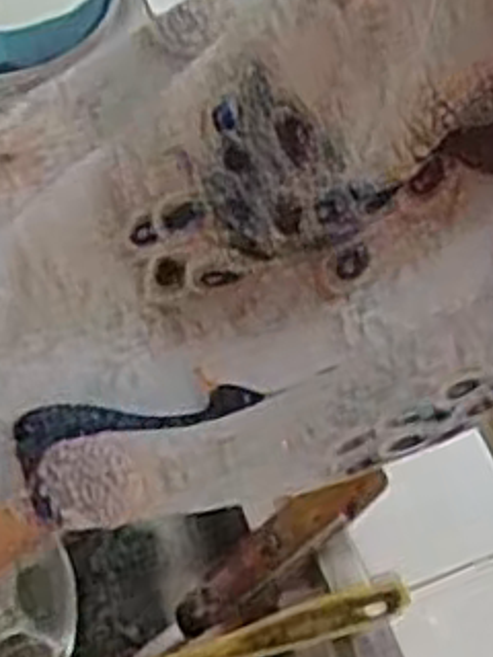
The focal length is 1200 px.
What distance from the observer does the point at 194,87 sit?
1.117 ft

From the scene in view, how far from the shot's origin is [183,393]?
330 millimetres

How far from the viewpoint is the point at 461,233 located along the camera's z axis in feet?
0.986

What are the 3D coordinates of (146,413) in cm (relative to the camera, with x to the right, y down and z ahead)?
(-2.7, 2.3, 33.4)

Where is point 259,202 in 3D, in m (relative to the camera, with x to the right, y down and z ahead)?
(0.004, -0.034, 0.318)

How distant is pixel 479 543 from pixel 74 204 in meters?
0.326

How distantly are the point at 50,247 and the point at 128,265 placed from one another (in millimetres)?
29

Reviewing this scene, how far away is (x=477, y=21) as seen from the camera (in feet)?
0.812

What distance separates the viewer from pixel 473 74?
25.9 cm

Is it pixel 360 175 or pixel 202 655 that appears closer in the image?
pixel 360 175

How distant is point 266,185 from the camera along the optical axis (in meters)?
0.316

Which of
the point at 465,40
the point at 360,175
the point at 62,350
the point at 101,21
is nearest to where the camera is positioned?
the point at 465,40

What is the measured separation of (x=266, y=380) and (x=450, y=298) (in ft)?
0.181

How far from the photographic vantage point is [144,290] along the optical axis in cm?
35.2

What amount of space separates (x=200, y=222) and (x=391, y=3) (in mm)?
82

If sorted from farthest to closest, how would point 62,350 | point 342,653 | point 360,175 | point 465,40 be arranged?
1. point 342,653
2. point 62,350
3. point 360,175
4. point 465,40

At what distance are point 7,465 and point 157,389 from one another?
58mm

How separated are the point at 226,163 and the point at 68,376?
0.075 metres

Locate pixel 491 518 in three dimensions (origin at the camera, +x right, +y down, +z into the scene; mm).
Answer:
(123, 94, 604)

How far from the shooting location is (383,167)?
28.3cm

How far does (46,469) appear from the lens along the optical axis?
35.7cm

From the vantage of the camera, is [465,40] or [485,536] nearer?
[465,40]

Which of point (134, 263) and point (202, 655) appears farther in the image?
point (202, 655)
